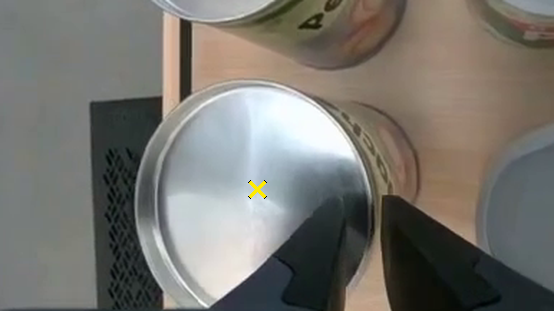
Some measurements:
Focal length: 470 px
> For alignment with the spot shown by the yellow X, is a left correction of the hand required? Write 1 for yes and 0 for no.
1
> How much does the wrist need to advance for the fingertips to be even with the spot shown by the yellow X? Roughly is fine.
1cm.
